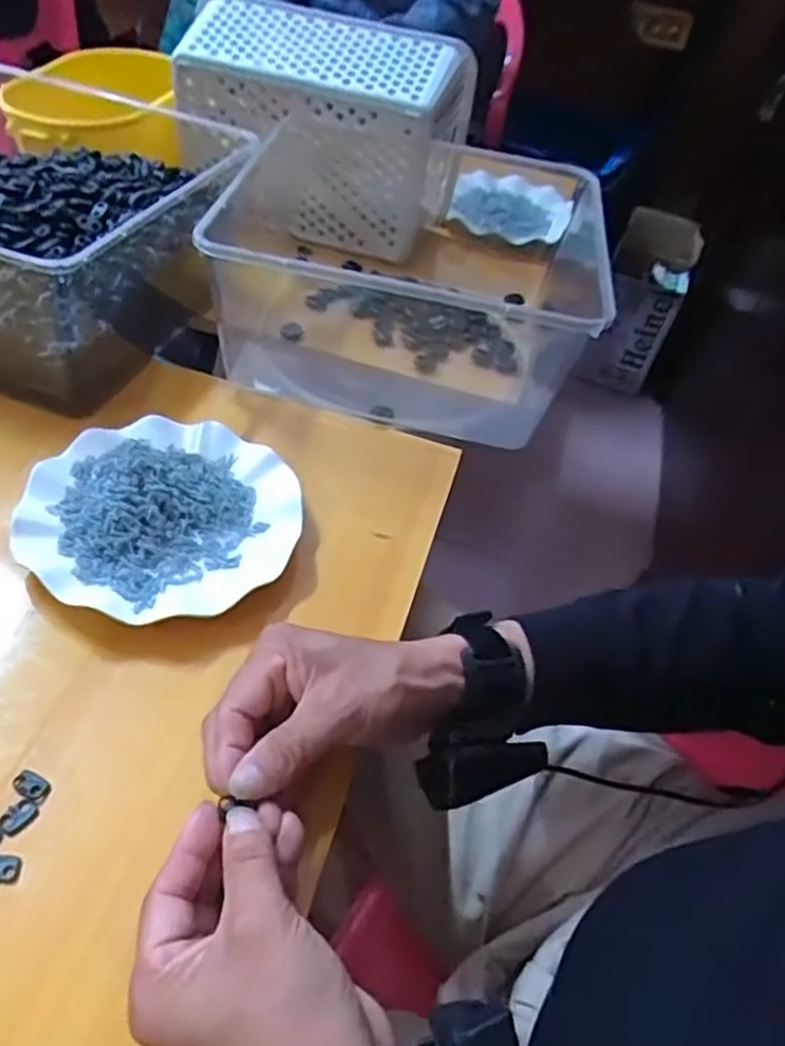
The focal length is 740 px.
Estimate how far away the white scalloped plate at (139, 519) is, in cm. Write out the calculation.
Edge pixels: (10, 519), (304, 519)
True span ≈ 20.0 cm
Span in the image = 304 - 10 = 294 px
Depth = focal length · true span / span in the image = 740 · 20.0 / 294 = 50.3 cm
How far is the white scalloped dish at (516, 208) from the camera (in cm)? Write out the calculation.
Edge pixels: (452, 194), (569, 224)
True span ≈ 15.2 cm
Span in the image = √((569 - 452)² + (224 - 194)²) = 121 px
Depth = focal length · true span / span in the image = 740 · 15.2 / 121 = 93.0 cm
